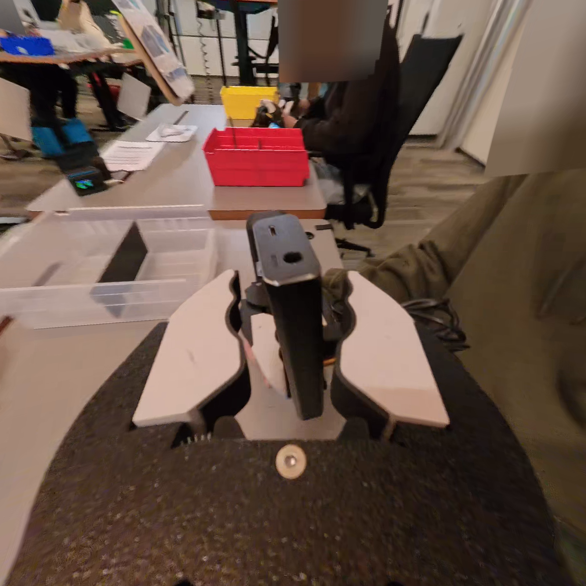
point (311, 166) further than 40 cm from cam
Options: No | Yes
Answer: Yes
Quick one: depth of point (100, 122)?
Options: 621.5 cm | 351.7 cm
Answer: 351.7 cm
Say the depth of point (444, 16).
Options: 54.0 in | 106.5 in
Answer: 106.5 in
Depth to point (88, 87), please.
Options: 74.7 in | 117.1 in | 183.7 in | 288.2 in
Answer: 183.7 in
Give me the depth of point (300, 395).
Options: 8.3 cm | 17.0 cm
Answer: 17.0 cm
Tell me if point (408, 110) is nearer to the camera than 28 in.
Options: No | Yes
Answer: No
